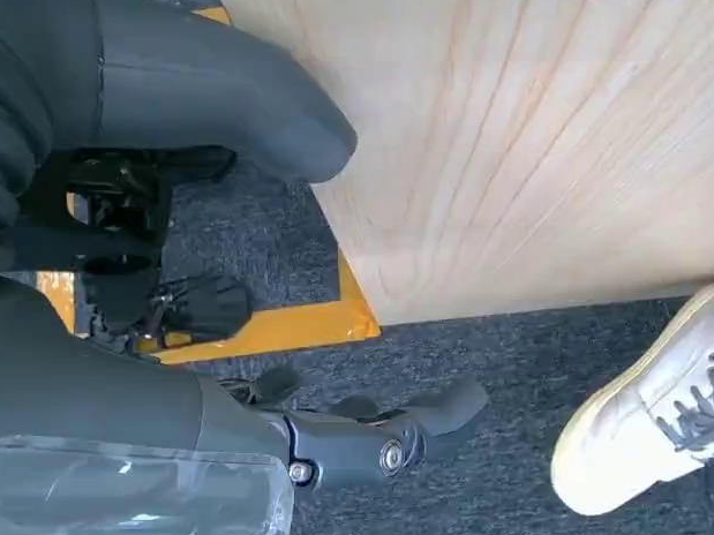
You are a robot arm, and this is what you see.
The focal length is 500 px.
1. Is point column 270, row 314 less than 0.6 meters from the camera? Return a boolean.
False
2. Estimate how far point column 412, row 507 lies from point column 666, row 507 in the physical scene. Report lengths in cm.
35.6 centimeters.
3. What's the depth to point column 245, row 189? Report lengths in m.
0.859 meters.
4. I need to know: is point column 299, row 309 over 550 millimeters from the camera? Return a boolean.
True
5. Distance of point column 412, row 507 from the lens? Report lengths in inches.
28.4 inches.
